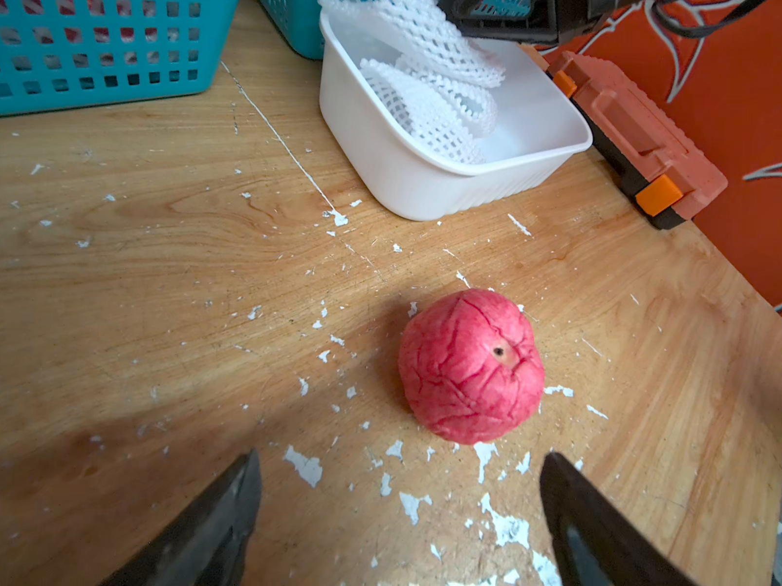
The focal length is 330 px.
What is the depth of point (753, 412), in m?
0.315
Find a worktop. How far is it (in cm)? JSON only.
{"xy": [132, 253], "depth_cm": 16.0}
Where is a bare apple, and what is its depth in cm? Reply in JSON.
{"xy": [471, 365], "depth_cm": 13.8}
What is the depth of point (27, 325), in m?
0.131
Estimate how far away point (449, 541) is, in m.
0.156
